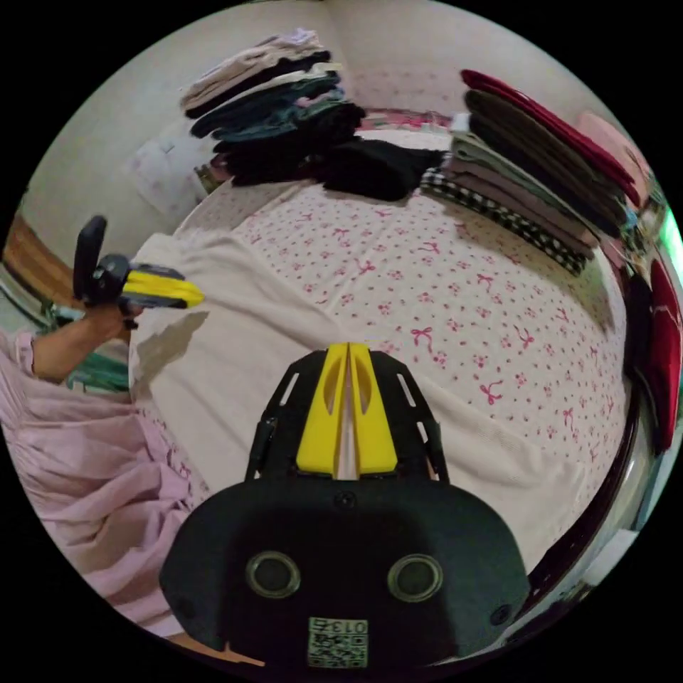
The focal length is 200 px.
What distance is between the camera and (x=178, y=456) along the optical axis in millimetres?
276

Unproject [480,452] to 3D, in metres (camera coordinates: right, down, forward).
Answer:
(0.187, 0.144, 0.212)

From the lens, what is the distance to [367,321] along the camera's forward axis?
30.6cm

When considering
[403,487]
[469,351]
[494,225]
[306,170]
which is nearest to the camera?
[403,487]

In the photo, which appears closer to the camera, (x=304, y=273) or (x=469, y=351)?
(x=469, y=351)

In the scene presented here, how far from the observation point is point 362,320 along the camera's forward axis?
0.308m

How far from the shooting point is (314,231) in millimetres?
402

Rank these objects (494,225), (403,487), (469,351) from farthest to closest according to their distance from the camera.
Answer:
(494,225) → (469,351) → (403,487)

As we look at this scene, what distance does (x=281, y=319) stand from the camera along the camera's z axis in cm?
31.2

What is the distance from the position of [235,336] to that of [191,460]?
0.802 ft

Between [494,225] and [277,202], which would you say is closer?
[494,225]

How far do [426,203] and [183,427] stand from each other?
0.706m

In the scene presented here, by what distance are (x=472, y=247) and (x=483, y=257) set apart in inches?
1.24

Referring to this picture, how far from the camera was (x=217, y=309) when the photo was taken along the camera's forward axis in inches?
13.91

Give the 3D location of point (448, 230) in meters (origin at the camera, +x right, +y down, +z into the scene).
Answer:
(0.223, -0.246, 0.347)

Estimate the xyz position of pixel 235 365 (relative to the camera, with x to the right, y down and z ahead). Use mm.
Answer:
(-180, 31, 305)

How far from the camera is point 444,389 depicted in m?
0.252

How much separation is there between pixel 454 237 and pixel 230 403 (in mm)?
518

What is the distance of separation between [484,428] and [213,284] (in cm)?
56.7

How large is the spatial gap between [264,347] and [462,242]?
1.399 ft

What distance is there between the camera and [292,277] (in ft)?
1.197

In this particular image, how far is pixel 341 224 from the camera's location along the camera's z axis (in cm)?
39.6

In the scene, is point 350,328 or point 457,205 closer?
point 350,328
